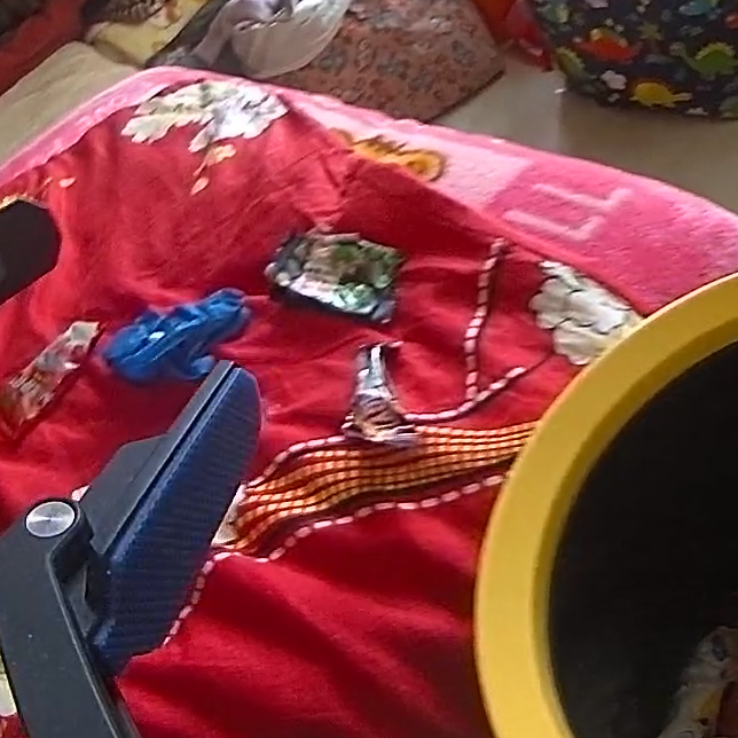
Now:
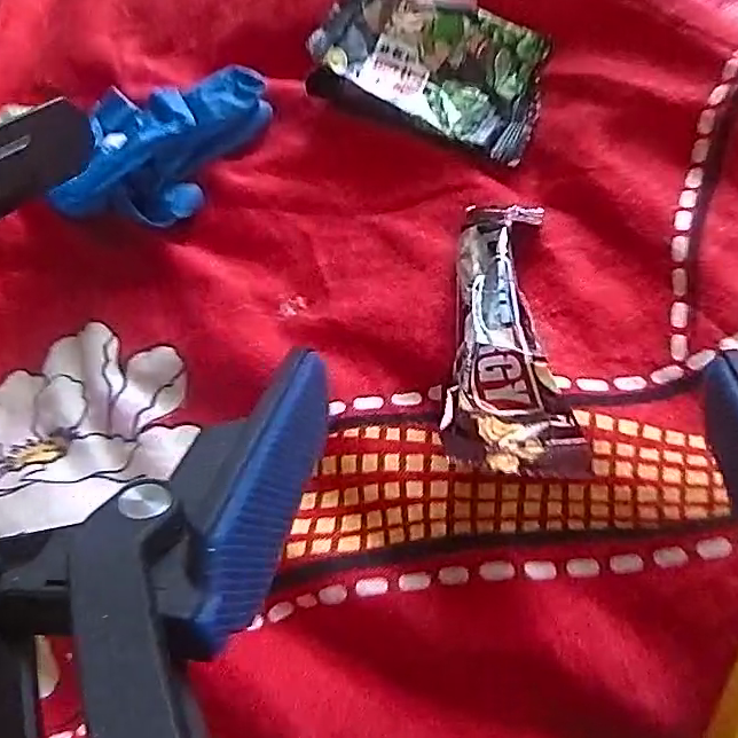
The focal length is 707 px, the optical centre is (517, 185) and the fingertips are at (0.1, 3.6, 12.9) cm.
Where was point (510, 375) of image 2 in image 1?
[379, 409]
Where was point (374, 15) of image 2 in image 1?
[302, 251]
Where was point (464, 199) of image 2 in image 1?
[359, 343]
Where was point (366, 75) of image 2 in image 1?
[301, 285]
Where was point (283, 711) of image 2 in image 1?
[283, 593]
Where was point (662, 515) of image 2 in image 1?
[464, 467]
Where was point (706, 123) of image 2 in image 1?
[483, 281]
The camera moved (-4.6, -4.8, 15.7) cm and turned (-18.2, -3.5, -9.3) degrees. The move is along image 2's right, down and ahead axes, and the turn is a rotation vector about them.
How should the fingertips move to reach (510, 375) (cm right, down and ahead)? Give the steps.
In image 1: (379, 409)
Lens distortion: small
Corrected for the turn = (379, 409) rotated by (18.2, 3.5, 9.3) degrees = (414, 157)
Parallax in y = 157 - 375 = -218 px
Pixels from centre = 157 - 185 = -28 px
Depth = (focal length * move down - pixels from centre * move ahead) / parallax = (707 * (-4.8) - (-28) * 15.7) / (-218) = (-3393.6 - (-439.6)) / (-218) = -2954 / (-218) = 13.6 cm
Right of the camera = (x - centre x) * depth / focal length = (510 - 517) * 13.6 / 707 = -0.1 cm
Down from the camera = (y - centre y) * depth / focal length = (375 - 185) * 13.6 / 707 = 3.7 cm
Offset = (right, down, depth) - fingertips = (-0.1, 3.7, 13.6) - (0.1, 3.6, 12.9) = (-0.2, 0.1, 0.7) cm
Between the fingers? maybe
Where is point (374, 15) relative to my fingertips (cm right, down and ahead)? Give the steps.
In image 1: (302, 251)
Lens distortion: too large to triangulate
Estimated depth ~ 22.4 cm
Right of the camera ~ -4.7 cm
Down from the camera ~ -5.6 cm
Offset = (right, down, depth) - fingertips = (-4.7, -5.6, 22.4) - (0.1, 3.6, 12.9) = (-4.8, -9.2, 9.5) cm
Between the fingers? no
